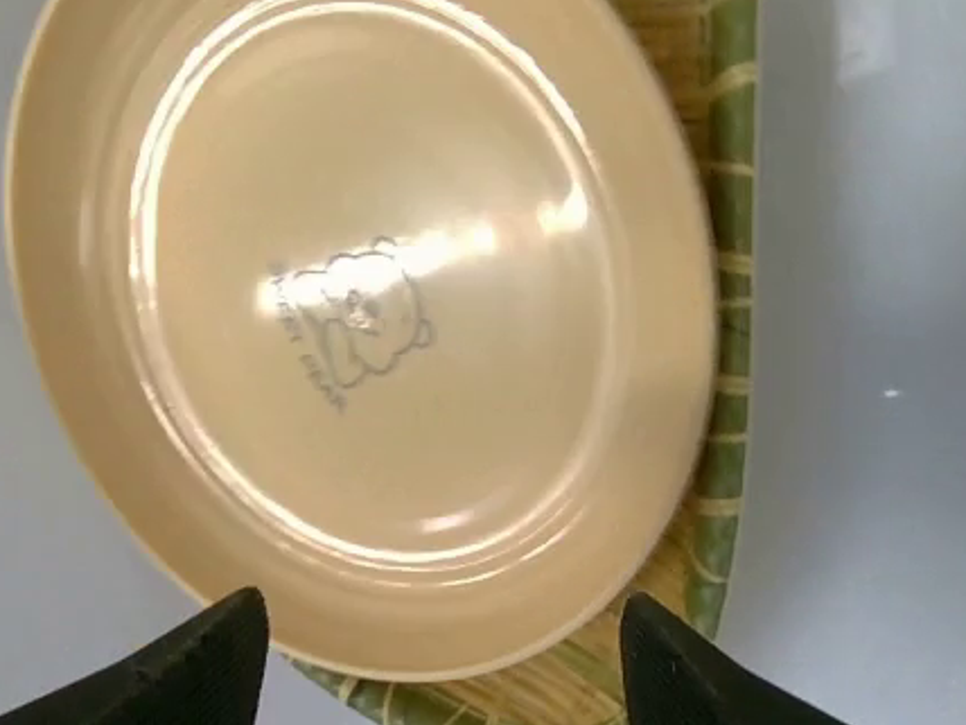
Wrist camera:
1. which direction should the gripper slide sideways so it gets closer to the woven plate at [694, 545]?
Right.
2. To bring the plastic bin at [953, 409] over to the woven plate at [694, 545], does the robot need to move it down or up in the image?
Down.
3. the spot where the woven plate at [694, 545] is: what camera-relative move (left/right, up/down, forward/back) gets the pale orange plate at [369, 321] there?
Right: 0.075m, then down: 0.056m, then back: 0.040m.
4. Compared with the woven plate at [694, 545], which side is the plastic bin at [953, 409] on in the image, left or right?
Right.
